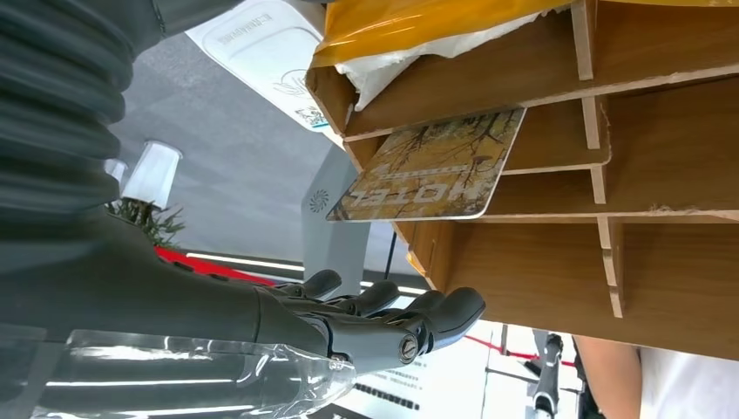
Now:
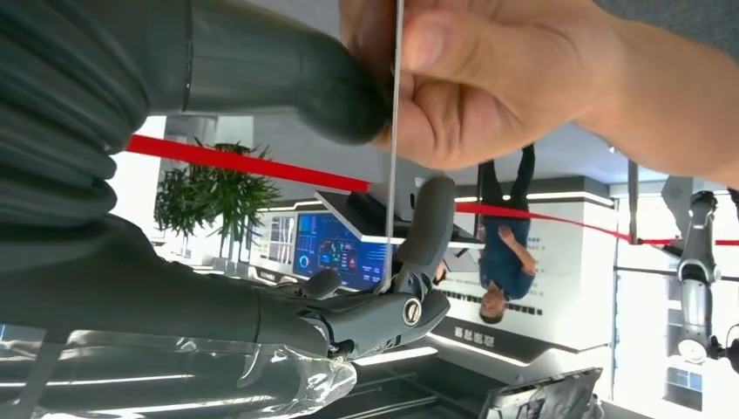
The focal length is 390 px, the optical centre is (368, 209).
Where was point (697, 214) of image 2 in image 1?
[550, 352]
